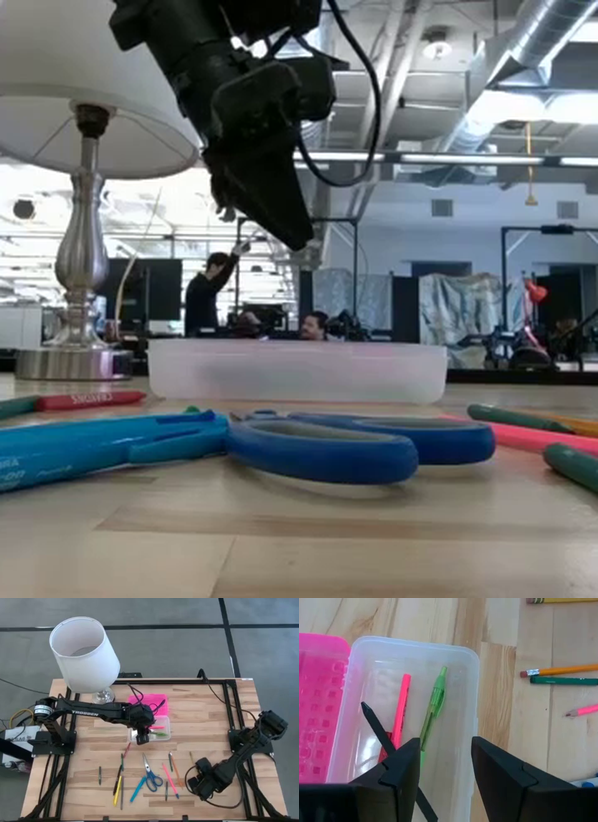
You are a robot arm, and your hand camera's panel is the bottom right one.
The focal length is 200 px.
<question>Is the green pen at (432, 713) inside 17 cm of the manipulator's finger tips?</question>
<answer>Yes</answer>
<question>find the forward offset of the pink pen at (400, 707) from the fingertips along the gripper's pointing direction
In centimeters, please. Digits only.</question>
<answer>11.1</answer>
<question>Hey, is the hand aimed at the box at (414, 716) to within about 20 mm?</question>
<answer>No</answer>
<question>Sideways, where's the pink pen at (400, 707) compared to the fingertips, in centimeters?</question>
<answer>left 4.1</answer>
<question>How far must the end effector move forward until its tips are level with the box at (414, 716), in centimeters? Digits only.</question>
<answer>11.3</answer>
